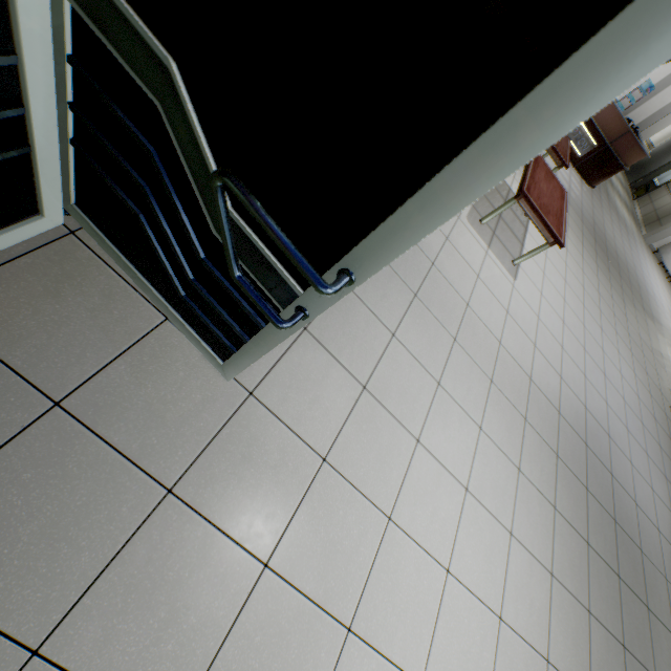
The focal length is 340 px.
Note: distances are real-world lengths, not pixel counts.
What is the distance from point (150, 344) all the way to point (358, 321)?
1200 millimetres

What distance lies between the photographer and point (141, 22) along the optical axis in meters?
0.72

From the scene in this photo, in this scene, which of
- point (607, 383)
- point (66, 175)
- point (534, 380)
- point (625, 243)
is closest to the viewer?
point (66, 175)

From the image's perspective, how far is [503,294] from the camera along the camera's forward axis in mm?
3566

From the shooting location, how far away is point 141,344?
1.39 meters

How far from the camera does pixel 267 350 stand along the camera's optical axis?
3.92 ft

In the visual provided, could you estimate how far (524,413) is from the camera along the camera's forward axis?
296cm

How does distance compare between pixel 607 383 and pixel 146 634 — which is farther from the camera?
pixel 607 383

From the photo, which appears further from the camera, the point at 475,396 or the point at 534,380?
the point at 534,380

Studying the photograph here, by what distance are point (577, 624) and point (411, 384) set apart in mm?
2097

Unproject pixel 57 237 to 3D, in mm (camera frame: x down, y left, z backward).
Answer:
(-394, 1119, -1349)

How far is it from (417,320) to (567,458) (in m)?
2.08

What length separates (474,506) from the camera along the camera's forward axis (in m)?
2.19

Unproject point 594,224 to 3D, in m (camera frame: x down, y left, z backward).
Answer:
(-2.50, -5.87, -7.59)

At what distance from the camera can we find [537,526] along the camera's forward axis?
2500mm

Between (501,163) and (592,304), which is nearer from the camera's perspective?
(501,163)

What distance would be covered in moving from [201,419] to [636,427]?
563 centimetres

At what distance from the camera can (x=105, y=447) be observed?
1206 millimetres

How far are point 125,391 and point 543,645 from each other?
2.86 m

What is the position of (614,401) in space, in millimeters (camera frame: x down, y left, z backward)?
(855, -3647, -4379)

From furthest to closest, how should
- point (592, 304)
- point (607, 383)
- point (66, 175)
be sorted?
point (592, 304)
point (607, 383)
point (66, 175)

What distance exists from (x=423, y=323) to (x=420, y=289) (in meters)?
0.31

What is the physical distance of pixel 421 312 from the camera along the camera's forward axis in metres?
2.60
